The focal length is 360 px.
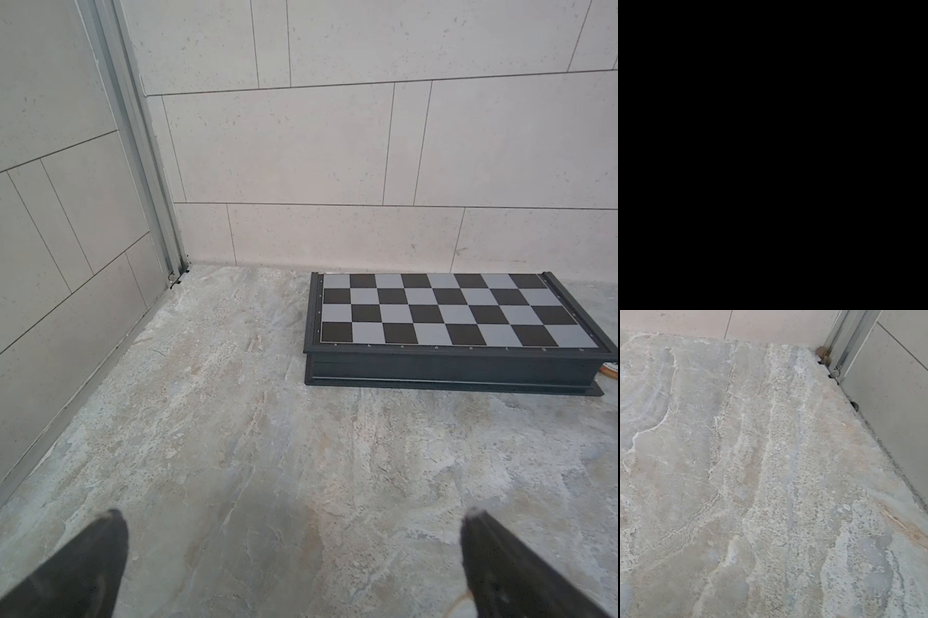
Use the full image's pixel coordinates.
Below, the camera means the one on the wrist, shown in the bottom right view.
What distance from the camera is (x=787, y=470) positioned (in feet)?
1.067

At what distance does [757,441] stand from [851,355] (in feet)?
0.794

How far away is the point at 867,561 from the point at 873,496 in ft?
0.214

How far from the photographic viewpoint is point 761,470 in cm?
31.3

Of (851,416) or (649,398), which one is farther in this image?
(851,416)

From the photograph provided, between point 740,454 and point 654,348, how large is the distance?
0.546 ft

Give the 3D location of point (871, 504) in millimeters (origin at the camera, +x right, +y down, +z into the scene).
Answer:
(71, 30, 336)

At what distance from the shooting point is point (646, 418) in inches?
11.91

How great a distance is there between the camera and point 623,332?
14.98 inches

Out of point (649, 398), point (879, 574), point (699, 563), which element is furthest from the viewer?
point (649, 398)

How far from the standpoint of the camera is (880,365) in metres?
0.488

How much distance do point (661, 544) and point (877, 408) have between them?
339 millimetres

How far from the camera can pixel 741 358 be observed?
42.9cm

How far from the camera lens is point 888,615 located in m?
0.269

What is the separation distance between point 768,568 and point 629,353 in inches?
10.00

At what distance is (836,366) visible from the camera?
52.9 centimetres

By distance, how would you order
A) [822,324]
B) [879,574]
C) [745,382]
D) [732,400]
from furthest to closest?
[822,324] > [745,382] > [732,400] > [879,574]

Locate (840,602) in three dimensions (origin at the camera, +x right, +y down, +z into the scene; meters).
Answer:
(0.037, 0.082, 0.260)

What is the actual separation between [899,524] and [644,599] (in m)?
0.211

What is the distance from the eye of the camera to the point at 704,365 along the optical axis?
0.392 meters

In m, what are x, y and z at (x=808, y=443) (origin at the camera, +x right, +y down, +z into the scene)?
(0.026, -0.018, 0.362)

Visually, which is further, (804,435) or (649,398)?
(804,435)

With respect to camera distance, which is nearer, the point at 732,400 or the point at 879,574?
the point at 879,574
